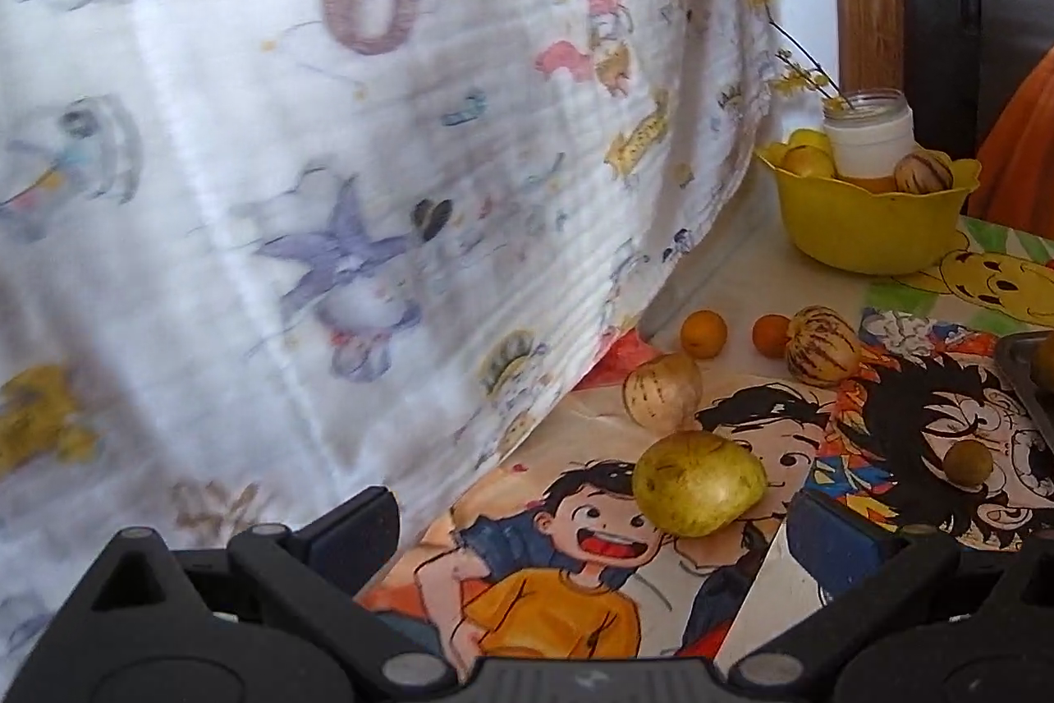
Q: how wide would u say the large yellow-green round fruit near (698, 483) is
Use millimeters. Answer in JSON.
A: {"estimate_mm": 59}
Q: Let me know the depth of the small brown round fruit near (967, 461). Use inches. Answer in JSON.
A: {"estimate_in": 11.4}
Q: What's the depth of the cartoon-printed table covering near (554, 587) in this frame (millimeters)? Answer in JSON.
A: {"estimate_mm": 271}
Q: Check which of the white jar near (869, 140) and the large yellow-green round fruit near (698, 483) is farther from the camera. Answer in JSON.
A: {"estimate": "white jar"}
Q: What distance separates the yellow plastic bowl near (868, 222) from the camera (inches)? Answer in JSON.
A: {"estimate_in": 18.2}
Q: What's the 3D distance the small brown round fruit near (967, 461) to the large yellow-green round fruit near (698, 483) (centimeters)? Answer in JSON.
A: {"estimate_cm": 16.1}
